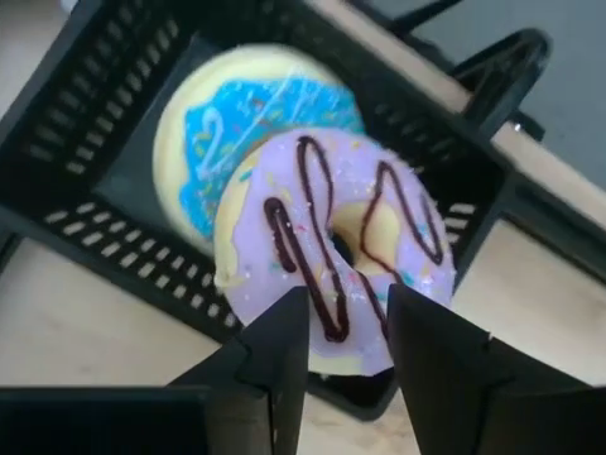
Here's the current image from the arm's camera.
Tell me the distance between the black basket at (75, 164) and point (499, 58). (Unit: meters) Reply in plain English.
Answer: The segment joining the black basket at (75, 164) and point (499, 58) has a length of 0.19 m.
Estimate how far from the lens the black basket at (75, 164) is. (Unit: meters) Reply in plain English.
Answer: From the lens, the black basket at (75, 164) is about 0.16 m away.
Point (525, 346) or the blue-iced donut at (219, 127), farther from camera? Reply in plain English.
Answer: Checking point (525, 346) against the blue-iced donut at (219, 127), the farther from the camera turns out to be point (525, 346).
